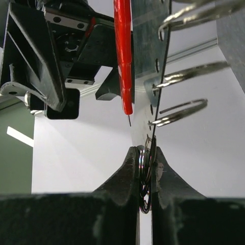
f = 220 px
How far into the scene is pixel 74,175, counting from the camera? ~0.906 metres.
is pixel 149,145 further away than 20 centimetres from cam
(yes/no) No.
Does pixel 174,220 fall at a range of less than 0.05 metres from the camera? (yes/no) Yes.
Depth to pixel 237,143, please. ~0.699 metres.
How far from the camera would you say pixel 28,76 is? ~0.196 metres.
